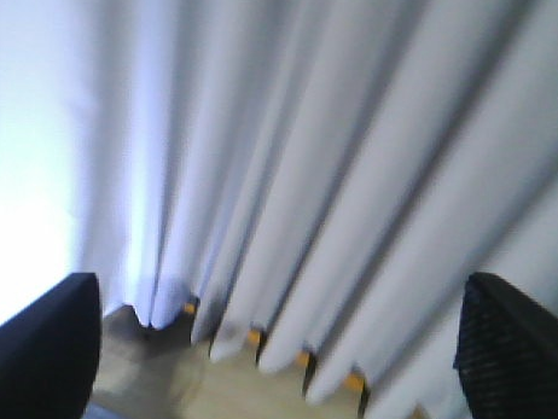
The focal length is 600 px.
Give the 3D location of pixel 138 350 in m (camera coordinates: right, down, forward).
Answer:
(-0.274, 0.275, 1.202)

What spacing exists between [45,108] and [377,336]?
63.2 centimetres

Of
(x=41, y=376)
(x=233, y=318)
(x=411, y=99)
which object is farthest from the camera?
(x=233, y=318)

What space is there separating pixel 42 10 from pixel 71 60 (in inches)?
2.53

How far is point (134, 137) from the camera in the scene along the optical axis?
871 mm

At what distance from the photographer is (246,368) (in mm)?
1227

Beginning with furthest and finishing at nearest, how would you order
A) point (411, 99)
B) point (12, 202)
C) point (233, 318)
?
1. point (233, 318)
2. point (12, 202)
3. point (411, 99)

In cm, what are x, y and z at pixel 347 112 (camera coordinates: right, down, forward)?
(9.1, -12.8, 78.1)

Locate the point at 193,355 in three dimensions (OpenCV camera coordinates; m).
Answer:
(-0.168, 0.289, 1.221)

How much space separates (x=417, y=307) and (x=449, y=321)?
0.062 m

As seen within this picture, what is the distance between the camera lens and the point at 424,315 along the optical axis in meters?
0.995

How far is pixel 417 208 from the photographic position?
2.725 ft

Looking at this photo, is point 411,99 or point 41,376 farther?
point 411,99

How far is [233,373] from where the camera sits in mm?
1215

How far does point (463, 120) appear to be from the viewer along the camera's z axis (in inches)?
29.28

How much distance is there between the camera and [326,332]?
1.112 metres

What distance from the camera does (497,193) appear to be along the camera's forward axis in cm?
80.2

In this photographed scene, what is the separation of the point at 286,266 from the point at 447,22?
487mm

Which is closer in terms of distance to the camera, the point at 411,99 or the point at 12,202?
the point at 411,99

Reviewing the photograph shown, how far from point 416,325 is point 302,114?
17.83 inches

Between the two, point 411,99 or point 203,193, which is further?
point 203,193

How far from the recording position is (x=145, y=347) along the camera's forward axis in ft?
3.965

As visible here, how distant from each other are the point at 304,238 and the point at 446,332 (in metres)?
0.263
